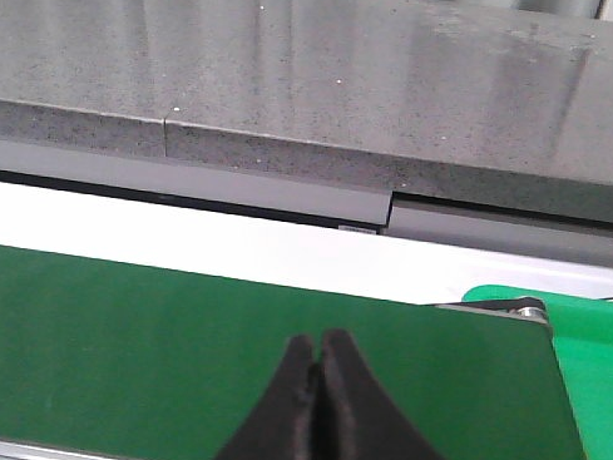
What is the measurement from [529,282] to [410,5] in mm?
594

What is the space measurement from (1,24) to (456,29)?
0.616m

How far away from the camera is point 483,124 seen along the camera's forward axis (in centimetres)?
63.3

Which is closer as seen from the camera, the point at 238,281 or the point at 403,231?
the point at 238,281

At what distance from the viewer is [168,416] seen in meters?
0.337

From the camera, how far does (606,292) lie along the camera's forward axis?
57.1cm

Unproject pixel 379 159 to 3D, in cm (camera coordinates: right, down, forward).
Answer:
(6.7, -6.5, 56.4)

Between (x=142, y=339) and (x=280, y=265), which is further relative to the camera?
(x=280, y=265)

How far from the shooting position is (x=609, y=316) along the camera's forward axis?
50.0 cm

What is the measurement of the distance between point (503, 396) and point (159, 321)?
21.4 centimetres

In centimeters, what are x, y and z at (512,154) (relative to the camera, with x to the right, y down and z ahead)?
(19.4, -7.1, 58.0)

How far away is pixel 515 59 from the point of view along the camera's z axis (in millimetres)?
824

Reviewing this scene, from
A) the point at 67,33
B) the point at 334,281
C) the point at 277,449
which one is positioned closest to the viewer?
the point at 277,449

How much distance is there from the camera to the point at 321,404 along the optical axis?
0.292 ft

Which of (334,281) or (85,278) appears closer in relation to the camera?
(85,278)

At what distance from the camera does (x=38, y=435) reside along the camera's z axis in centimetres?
32.1

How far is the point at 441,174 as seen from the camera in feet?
1.850

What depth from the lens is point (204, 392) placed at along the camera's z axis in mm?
352

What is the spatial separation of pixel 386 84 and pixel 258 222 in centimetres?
23.0

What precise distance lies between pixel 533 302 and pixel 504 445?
0.433ft

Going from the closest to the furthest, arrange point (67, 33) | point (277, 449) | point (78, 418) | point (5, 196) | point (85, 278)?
point (277, 449)
point (78, 418)
point (85, 278)
point (5, 196)
point (67, 33)

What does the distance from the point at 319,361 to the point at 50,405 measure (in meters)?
0.284

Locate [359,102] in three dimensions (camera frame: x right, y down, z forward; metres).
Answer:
(0.056, -0.136, 0.653)
